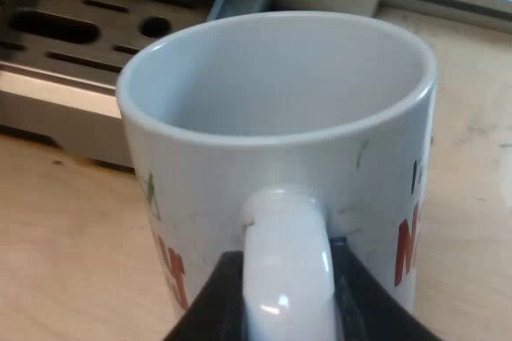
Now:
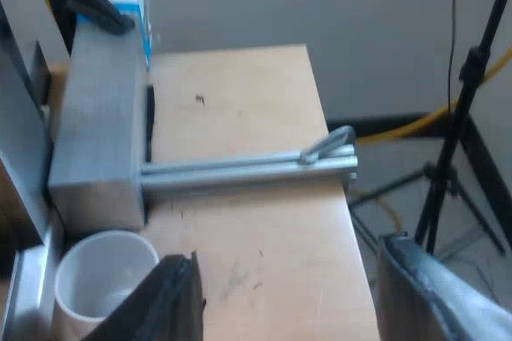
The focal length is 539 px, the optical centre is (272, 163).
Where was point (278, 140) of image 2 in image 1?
out of view
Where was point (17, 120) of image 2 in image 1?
out of view
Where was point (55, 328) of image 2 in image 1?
hidden
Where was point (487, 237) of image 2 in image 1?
out of view
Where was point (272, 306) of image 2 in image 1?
out of view
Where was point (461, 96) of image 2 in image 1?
out of view
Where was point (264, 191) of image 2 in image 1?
out of view
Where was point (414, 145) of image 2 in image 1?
out of view
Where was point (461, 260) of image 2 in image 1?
out of view
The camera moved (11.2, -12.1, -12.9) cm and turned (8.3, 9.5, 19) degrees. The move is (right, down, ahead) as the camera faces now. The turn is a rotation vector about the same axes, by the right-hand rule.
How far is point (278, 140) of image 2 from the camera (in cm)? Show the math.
Same point in image 1: out of view, so can't triangulate
Estimated depth ≈ 68.0 cm
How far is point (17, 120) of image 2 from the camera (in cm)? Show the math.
Same point in image 1: out of view, so can't triangulate
Estimated depth ≈ 48.0 cm
